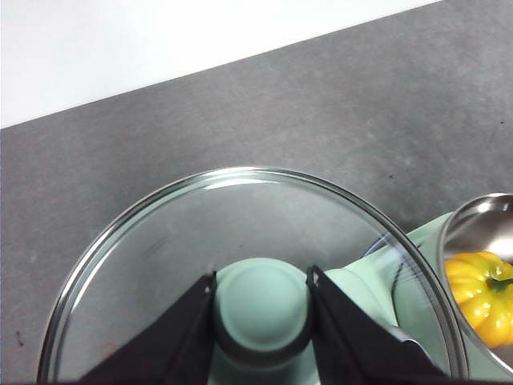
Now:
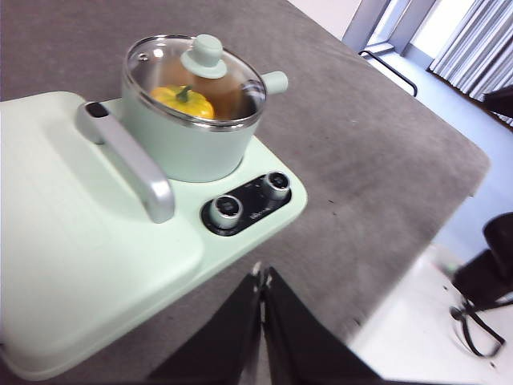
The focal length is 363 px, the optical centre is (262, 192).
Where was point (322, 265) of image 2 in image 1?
out of view
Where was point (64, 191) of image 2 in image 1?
out of view
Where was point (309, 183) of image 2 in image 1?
out of view
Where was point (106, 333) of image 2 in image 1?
out of view
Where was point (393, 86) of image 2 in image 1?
out of view
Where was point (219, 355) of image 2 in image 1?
on the gripper
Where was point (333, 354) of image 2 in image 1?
on the gripper
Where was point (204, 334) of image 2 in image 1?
on the gripper
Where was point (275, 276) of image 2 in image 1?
on the gripper
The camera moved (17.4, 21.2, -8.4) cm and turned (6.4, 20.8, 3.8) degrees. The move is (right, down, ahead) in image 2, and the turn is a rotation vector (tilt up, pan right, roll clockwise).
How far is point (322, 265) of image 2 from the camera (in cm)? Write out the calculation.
In image 1: out of view, so can't triangulate
Depth: about 47.2 cm
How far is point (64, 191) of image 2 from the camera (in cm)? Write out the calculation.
In image 1: out of view, so can't triangulate
Depth: about 32.1 cm
